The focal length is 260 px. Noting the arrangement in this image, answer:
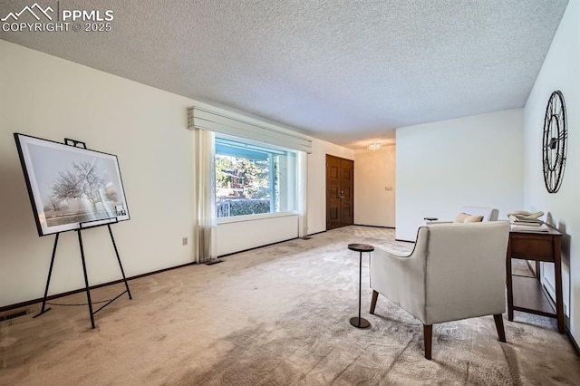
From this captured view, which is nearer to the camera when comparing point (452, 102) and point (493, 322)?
point (493, 322)

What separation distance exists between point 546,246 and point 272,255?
3.39 meters

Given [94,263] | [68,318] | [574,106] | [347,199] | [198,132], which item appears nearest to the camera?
[574,106]

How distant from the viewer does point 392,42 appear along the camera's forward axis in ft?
7.86

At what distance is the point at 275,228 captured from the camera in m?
5.43

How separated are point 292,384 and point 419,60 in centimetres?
310

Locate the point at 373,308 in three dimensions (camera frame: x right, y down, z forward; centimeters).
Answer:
(75, 103, 231)

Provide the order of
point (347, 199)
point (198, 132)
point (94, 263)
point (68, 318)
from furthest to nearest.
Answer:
point (347, 199)
point (198, 132)
point (94, 263)
point (68, 318)

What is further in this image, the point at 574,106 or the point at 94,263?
the point at 94,263

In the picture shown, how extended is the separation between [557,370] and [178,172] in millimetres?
4143

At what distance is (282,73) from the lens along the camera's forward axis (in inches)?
119

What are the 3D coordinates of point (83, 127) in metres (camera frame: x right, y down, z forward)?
(-2.29, -0.73, 2.87)

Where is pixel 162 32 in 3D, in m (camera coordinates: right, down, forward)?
(-1.11, -1.40, 2.25)

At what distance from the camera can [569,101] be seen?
2.01 m

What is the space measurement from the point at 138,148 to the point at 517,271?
529cm

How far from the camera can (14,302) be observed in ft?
7.96

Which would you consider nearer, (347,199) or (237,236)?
(237,236)

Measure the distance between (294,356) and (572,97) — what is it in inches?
109

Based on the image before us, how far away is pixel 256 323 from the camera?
216cm

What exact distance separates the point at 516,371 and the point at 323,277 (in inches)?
76.3

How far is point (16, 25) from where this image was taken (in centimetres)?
219

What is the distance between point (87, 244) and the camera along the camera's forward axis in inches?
114

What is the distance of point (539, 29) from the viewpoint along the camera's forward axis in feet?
7.30
